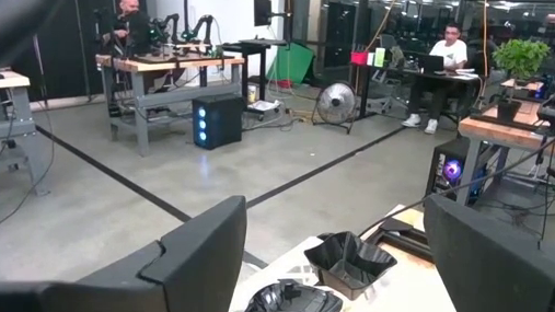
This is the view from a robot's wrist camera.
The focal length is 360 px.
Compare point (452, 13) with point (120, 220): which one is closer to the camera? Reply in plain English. Comparing how far point (452, 13) and point (120, 220) are from the camera, the nearer is point (120, 220).
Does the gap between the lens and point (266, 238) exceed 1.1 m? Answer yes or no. Yes
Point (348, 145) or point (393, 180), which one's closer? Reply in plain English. Of point (393, 180) and point (348, 145), the lower depth value goes to point (393, 180).
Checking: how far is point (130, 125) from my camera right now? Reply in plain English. Along the camera's viewing axis, point (130, 125) is 3.61 m out.
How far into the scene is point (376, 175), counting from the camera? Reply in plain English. Point (376, 175) has a depth from the camera of 3.17 m.
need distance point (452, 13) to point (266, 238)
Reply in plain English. From point (452, 13) to point (266, 238) it is 3.89 m.
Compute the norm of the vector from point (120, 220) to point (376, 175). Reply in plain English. The actual distance between point (120, 220) and point (376, 175) is close to 2.08 m.
